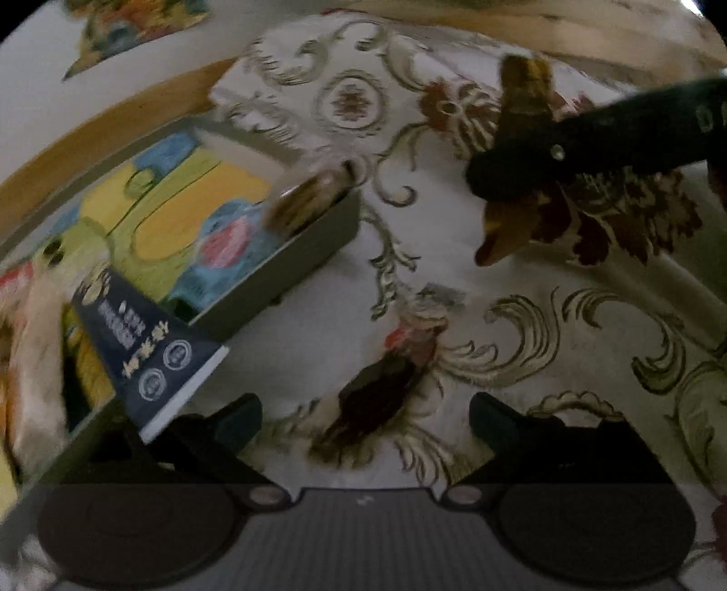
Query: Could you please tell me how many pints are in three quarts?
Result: There are six pints in three quarts.
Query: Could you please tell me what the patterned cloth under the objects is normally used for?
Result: It is normally used to cover and protect a surface such as a table.
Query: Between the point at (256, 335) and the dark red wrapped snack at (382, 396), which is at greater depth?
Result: It's the point at (256, 335).
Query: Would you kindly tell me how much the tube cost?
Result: I'm sorry, but the photo can't show what the tube cost.
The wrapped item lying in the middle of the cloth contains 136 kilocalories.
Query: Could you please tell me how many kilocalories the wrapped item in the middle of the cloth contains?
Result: It contains 136 kilocalories.
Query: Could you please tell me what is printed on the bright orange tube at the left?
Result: The tube is dark blue, with pale printing.
